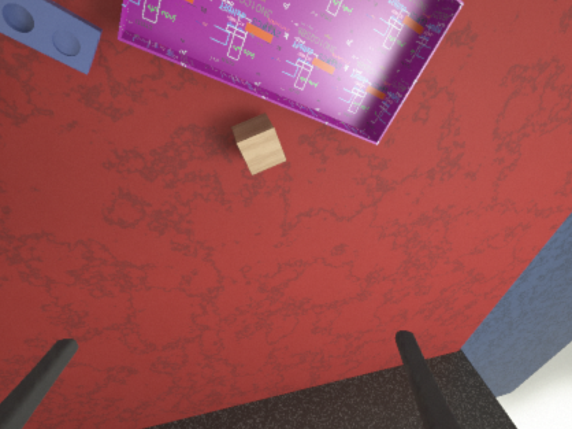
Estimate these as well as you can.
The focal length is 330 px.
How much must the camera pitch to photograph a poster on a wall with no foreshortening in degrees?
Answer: 50°
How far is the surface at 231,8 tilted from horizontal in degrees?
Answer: 0°
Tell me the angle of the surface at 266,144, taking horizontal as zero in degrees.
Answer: 0°
